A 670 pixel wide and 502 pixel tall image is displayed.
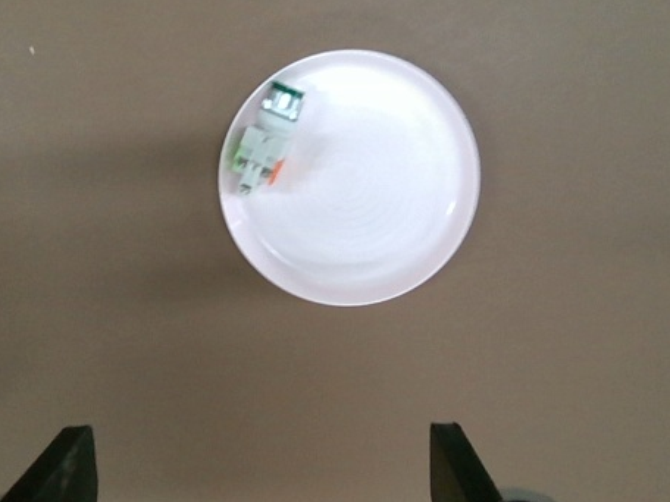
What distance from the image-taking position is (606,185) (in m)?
0.426

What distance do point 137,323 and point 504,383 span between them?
0.301 meters

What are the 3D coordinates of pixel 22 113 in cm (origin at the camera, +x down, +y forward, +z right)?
(-10.4, 41.1, -23.6)

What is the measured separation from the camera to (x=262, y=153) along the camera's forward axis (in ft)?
1.257

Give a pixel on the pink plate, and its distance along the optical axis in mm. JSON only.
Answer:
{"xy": [370, 188], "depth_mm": 424}

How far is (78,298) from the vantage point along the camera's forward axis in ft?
1.482

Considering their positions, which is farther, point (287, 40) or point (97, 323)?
point (97, 323)

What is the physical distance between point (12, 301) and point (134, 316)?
103 mm

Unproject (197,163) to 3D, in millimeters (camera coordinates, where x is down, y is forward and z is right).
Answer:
(-66, 422, -104)

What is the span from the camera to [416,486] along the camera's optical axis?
49.8cm

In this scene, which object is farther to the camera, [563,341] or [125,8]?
[563,341]

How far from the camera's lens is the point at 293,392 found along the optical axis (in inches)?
18.66

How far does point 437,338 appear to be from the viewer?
0.460m

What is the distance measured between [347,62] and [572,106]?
0.164 meters

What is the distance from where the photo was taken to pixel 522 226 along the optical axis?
0.435 metres

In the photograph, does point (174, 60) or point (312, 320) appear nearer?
point (174, 60)

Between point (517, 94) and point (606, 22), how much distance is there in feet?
0.243

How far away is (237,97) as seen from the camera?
0.408 metres
